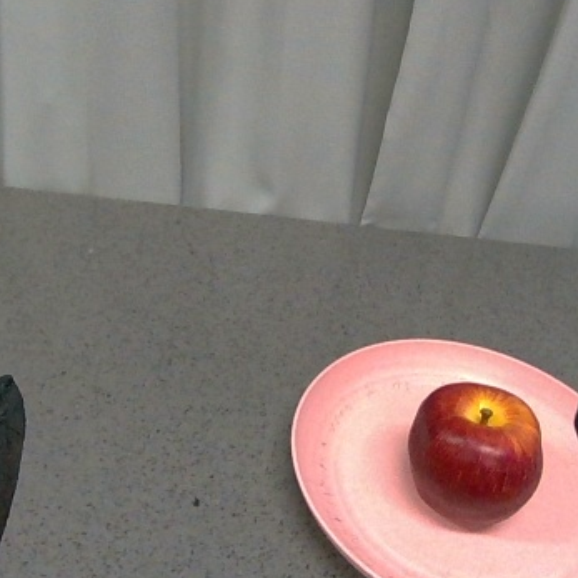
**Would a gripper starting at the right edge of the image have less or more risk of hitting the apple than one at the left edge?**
More.

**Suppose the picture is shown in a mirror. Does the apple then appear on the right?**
No.

